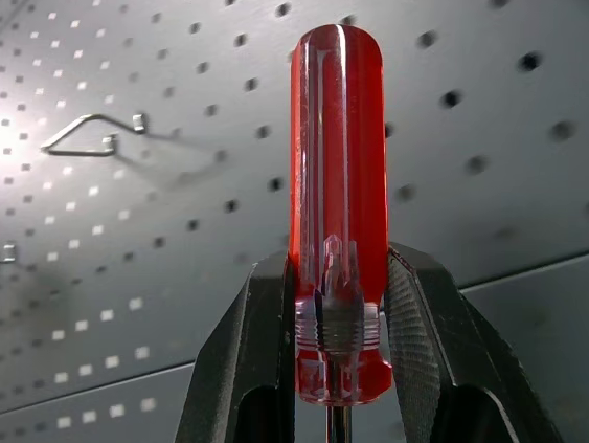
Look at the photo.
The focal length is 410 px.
Please give distance of the surface at (579, 135) from the surface at (221, 186). Give it in cm. 12.9 cm
Now find how far the surface at (211, 259) is from the translucent red plastic handle at (339, 179). Give it in cm. 9.8 cm
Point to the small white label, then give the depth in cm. not in frame
Depth of the surface at (22, 420) from the viewer in cm? 24.1 cm
